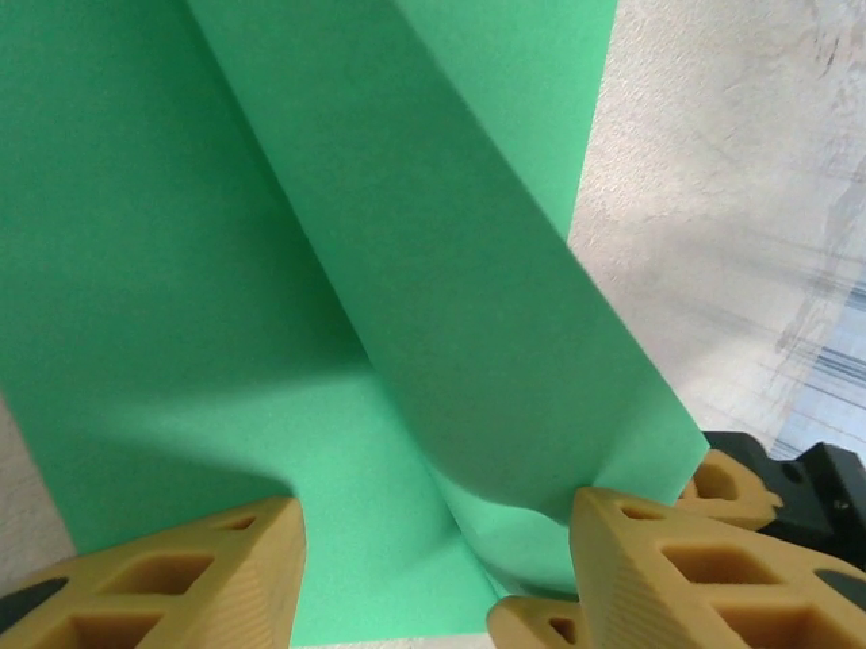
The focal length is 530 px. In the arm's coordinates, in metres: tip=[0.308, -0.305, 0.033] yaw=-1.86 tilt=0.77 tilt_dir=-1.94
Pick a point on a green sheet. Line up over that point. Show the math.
Green sheet: pixel (191, 375)
Going straight down, the gripper lands at: (376, 467)
Error right in the picture ≈ -0.029 m
Error up in the picture ≈ 0.035 m
Picture right, in the arm's axes = (cos(yaw), sin(yaw)) = (cos(-1.86), sin(-1.86)) = (-0.285, -0.958)
Picture up, in the arm's axes = (-sin(yaw), cos(yaw)) = (0.958, -0.285)
Move = error right × picture right + error up × picture up = -0.029 × (-0.285, -0.958) + 0.035 × (0.958, -0.285) = (0.042, 0.018) m
Goal = tip + move = (0.308, -0.305) + (0.042, 0.018) = (0.350, -0.287) m
Distance to move = √(0.042² + 0.018²) = 0.046 m
Already lined up (within 0.02 m)? 0.046 ≥ 0.02, so no
